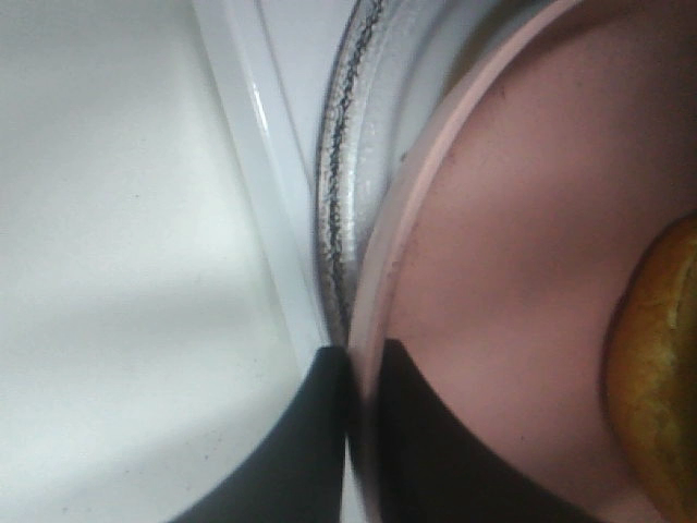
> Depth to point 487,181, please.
about 139 mm
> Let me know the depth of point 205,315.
about 164 mm
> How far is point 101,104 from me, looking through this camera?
about 153 mm
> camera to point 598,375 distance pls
about 167 mm
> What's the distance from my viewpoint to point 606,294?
about 166 mm
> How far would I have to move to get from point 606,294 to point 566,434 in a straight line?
about 43 mm
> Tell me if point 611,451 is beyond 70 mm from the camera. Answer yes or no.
yes
